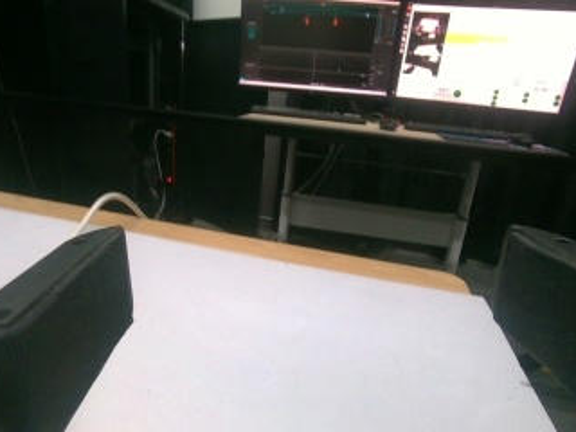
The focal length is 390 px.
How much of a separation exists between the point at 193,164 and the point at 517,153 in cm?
164.7

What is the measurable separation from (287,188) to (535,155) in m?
1.03

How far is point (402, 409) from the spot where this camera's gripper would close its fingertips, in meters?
0.19

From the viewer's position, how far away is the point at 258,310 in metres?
0.33

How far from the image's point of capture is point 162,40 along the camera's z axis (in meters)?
2.05

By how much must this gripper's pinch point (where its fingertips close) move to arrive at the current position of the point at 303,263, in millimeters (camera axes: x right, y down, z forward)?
(14, 50, 357)

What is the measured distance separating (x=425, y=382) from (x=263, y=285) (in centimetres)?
16.6

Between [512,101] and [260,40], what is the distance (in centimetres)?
103.5

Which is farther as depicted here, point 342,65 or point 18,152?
point 342,65

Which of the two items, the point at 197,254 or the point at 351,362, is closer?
the point at 351,362

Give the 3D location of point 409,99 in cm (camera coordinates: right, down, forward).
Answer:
(50.8, -48.7, 166.2)

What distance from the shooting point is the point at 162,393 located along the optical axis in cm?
23.2

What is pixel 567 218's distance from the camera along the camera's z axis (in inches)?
84.58

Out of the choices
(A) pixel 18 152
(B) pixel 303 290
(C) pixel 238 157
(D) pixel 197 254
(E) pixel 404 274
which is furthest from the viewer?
(C) pixel 238 157

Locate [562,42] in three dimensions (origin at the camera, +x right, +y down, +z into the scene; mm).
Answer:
(991, -629, 1453)

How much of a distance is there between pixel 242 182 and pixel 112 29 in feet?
3.11

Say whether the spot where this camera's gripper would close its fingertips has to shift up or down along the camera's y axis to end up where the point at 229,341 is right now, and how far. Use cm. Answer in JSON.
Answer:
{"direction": "down", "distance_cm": 8.7}

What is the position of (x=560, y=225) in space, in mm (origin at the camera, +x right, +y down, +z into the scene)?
(1467, 53, 2166)

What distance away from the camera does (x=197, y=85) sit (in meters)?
2.14

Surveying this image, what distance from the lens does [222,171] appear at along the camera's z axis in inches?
85.29

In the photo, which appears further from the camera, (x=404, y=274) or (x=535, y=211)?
(x=535, y=211)

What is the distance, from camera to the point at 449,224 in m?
1.77

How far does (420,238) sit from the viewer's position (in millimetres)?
1818

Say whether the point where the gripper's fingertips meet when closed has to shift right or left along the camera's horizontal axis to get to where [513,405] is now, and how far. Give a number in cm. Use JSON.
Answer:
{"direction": "right", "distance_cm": 14.3}

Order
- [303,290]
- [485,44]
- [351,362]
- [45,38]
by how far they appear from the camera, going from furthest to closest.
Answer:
[485,44] → [45,38] → [303,290] → [351,362]

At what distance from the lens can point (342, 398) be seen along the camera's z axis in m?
0.25

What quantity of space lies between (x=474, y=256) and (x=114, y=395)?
2426 millimetres
